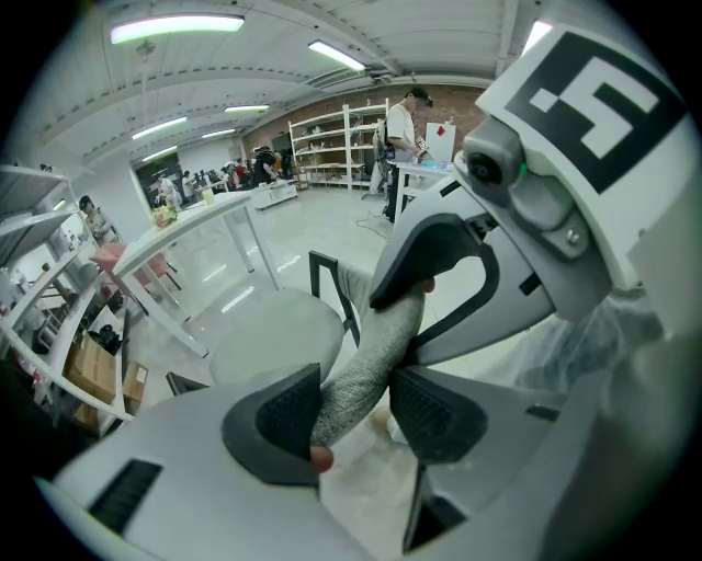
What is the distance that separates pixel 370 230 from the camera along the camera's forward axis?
79.31 inches

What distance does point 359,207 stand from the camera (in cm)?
271.2

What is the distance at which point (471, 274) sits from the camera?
132.5cm

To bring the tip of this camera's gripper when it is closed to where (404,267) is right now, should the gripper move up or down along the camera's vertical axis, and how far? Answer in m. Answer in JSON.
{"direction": "up", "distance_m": 0.062}

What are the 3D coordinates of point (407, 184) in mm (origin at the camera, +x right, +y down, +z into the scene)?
(568, -967, 1479)

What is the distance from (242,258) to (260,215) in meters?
1.97

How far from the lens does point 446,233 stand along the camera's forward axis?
0.10 meters

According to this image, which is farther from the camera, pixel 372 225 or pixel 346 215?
pixel 346 215

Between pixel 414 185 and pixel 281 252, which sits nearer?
pixel 414 185

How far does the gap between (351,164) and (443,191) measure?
14.136 ft

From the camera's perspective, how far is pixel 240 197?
2.420 feet

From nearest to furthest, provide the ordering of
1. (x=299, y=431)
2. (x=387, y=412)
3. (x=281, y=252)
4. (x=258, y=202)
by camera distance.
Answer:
1. (x=299, y=431)
2. (x=387, y=412)
3. (x=281, y=252)
4. (x=258, y=202)

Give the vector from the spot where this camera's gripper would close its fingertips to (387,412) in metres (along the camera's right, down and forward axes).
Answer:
(0.167, 0.577, 0.545)

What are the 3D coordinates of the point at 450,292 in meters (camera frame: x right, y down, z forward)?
(0.788, 0.092, 1.197)

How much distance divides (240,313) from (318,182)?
169.14 inches

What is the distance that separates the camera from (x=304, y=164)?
407.7 cm

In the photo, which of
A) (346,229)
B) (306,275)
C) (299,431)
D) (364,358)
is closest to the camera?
(299,431)

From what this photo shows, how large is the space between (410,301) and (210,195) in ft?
3.53

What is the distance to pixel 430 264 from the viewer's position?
0.394ft

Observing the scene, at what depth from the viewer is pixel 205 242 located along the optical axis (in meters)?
2.20

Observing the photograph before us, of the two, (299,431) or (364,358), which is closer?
(299,431)

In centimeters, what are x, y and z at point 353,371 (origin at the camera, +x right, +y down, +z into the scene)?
(0.2, 5.6, 9.4)

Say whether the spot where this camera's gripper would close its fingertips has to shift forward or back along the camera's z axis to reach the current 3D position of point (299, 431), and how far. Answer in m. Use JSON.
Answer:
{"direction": "back", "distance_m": 0.048}

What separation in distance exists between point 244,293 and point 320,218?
162.3 centimetres

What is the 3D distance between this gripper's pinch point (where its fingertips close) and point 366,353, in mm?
12

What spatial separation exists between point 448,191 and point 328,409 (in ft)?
0.49

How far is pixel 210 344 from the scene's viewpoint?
907 mm
